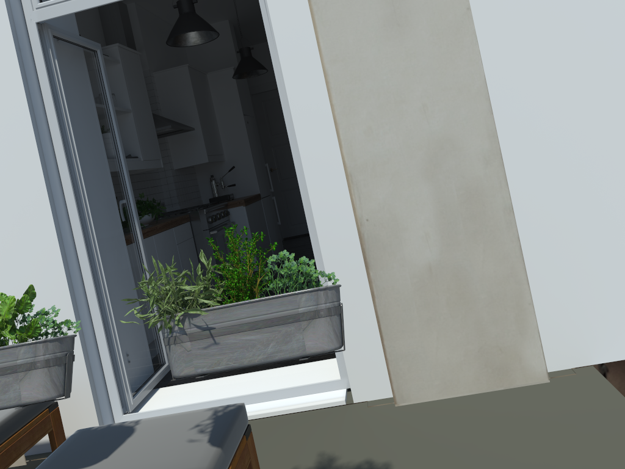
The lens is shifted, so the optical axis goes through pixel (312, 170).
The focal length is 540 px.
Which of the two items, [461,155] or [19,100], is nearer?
[461,155]

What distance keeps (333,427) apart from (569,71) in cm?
177

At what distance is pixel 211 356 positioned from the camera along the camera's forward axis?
1328 mm

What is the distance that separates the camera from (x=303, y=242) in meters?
7.74

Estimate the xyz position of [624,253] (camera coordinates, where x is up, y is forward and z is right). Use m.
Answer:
(-0.35, 2.24, 1.30)

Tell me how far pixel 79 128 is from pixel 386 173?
31.2ft

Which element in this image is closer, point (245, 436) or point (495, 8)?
point (245, 436)

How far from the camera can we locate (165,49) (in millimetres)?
6173

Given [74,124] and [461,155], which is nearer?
[461,155]

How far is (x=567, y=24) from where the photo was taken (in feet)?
7.32

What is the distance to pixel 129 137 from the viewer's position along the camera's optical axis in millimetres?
4383

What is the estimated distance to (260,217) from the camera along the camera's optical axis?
6.02 m

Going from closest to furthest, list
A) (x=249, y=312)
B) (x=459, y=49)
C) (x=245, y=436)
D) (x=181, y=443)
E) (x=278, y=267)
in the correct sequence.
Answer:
(x=249, y=312)
(x=181, y=443)
(x=245, y=436)
(x=459, y=49)
(x=278, y=267)

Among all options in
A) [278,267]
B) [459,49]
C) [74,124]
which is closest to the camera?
[459,49]

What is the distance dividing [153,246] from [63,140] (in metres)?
1.44

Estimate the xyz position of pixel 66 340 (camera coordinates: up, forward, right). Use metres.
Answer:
(-0.46, 1.46, -0.67)

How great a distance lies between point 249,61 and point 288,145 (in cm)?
307

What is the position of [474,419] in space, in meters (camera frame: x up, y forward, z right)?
(-0.95, 2.05, 0.62)

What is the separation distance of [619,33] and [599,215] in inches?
29.8

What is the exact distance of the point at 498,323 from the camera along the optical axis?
222 centimetres

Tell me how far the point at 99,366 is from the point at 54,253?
1.99ft

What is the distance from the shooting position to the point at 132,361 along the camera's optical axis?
28.6 ft

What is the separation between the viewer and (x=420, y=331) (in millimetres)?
2257
